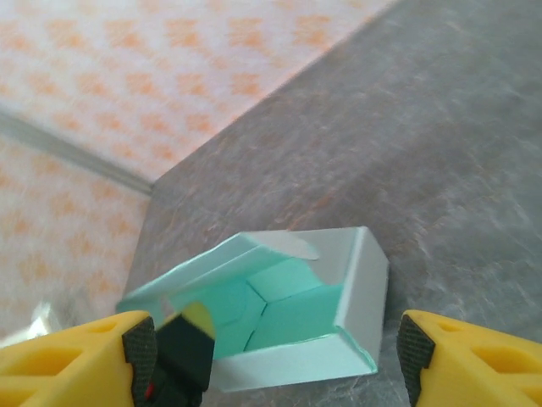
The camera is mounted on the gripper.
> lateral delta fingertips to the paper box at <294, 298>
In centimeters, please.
About 1.9 centimeters right, I think.
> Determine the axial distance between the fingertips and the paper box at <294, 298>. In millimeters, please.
183 millimeters in the pointing direction.
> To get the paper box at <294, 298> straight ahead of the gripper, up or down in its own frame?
The gripper should go down.
